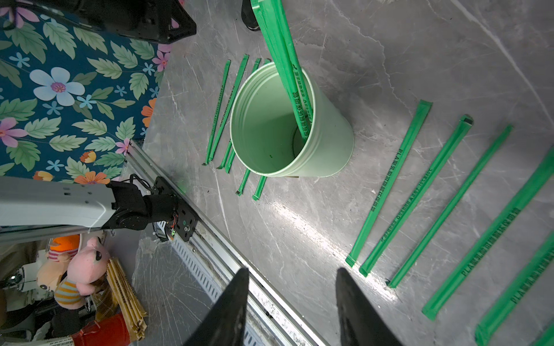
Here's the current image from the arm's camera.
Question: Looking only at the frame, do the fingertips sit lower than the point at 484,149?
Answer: yes

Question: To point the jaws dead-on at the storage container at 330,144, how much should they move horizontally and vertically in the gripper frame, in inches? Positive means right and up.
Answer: +1.8, +0.6

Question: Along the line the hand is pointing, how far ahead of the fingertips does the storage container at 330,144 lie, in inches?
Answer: 5.4

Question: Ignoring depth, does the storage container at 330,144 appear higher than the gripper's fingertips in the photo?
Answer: yes

